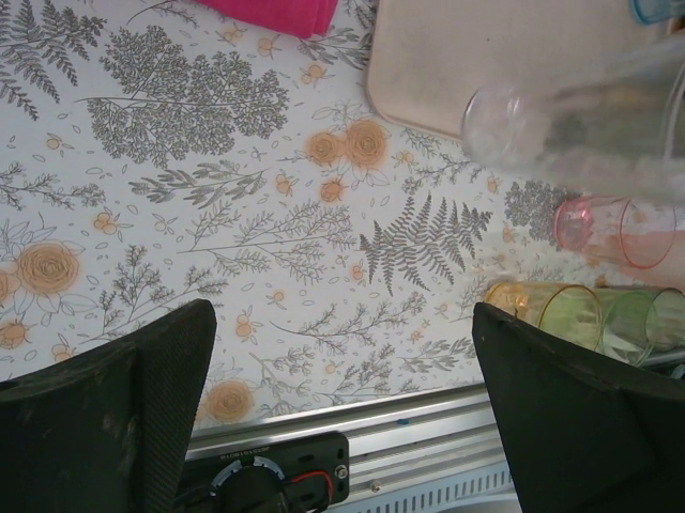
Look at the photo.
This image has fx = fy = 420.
<question>In the photo, is the pale pink tray near (x=439, y=48) further right or further left than the magenta towel near (x=303, y=18)?</question>
<answer>right</answer>
<question>Moving forward 800 millimetres, would the gripper's fingertips stop short of the pale pink tray near (x=439, y=48)? Return a boolean.</question>
<answer>False</answer>
<question>Would the fingertips overshoot the level of the magenta towel near (x=303, y=18) were the gripper moved 200 millimetres forward along its axis? Return a boolean.</question>
<answer>False</answer>
